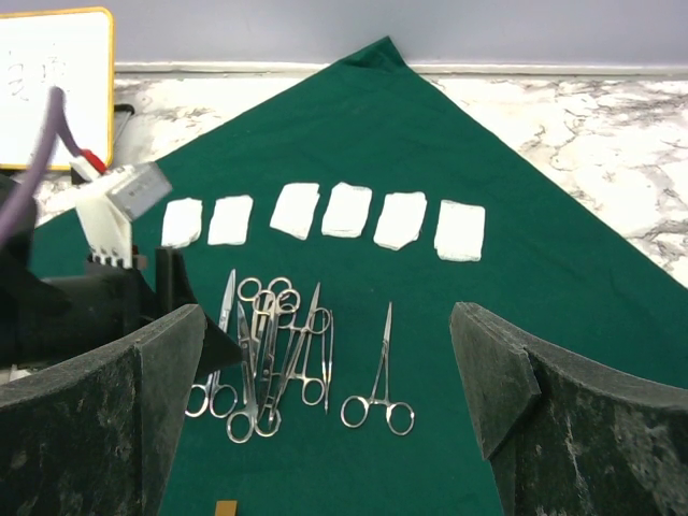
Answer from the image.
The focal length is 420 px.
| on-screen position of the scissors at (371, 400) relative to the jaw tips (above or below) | below |
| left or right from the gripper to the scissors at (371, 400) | right |
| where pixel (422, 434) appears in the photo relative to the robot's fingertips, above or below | below |
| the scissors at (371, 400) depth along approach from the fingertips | 67 millimeters |
